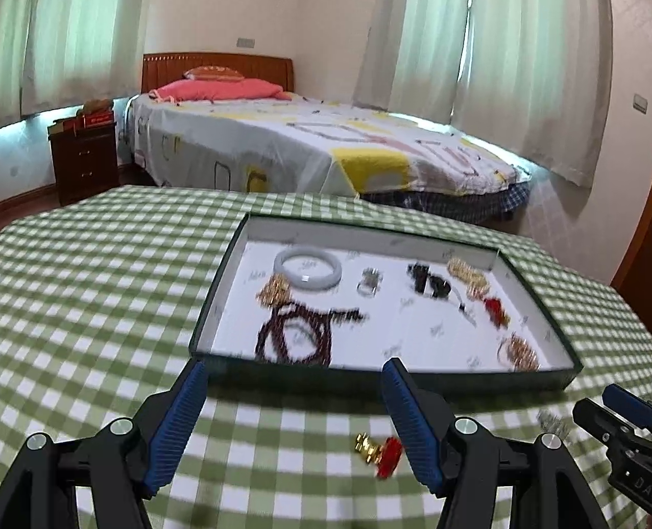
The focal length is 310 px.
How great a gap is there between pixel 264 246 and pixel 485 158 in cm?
133.1

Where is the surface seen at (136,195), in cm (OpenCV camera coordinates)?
(-34.6, -13.4, 49.5)

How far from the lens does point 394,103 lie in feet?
6.071

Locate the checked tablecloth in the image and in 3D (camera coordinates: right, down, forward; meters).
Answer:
(65,312), at (-0.234, 0.040, 0.210)

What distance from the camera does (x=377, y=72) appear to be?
1879 millimetres

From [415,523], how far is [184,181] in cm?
119.2

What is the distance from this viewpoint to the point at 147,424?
0.068m

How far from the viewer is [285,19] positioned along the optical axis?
88.62 inches

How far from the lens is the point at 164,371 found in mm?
191

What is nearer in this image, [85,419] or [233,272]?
[85,419]

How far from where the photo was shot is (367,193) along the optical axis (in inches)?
24.65

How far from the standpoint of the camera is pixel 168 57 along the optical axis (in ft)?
5.777

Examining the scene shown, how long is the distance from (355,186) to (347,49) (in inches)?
84.86

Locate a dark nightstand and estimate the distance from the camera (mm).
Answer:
(86, 159), 1477 mm

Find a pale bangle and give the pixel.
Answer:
[307, 268]

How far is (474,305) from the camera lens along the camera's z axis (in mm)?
320

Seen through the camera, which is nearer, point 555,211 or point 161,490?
point 161,490

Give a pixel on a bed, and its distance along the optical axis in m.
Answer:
(295,144), 0.603 m

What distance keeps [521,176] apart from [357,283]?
154.2cm

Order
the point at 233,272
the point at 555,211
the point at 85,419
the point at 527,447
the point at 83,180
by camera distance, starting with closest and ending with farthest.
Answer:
the point at 527,447 < the point at 85,419 < the point at 233,272 < the point at 555,211 < the point at 83,180

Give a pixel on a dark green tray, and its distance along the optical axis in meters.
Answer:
[346,342], 0.247 meters

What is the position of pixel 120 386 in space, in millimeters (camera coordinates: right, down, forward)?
(-139, 83, 170)
